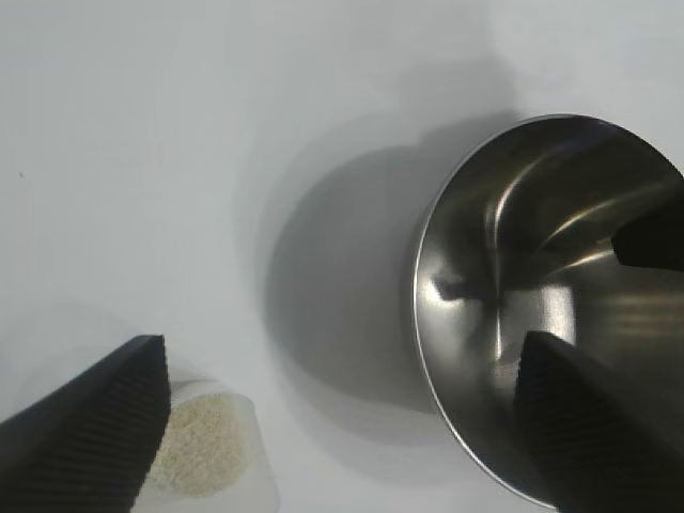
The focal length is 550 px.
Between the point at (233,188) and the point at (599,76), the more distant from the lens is the point at (599,76).
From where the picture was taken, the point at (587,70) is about 41.6 cm away.
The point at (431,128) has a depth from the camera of 37.7 cm.
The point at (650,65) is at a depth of 43.4 cm.
